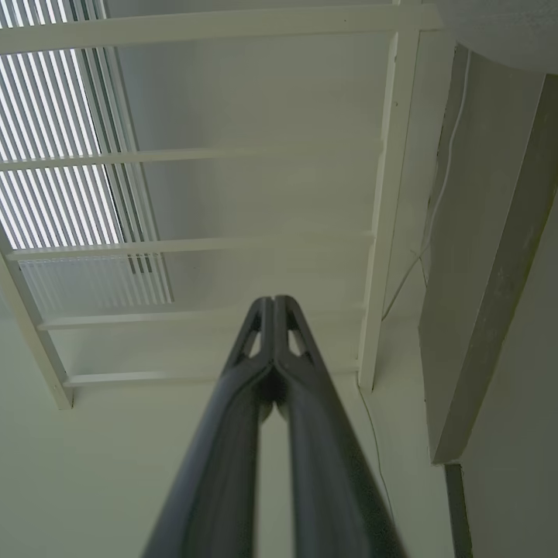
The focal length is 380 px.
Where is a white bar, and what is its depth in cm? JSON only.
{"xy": [408, 37], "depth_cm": 62.2}
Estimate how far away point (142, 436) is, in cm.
104.3
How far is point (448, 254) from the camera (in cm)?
87.2
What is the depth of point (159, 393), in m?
1.077
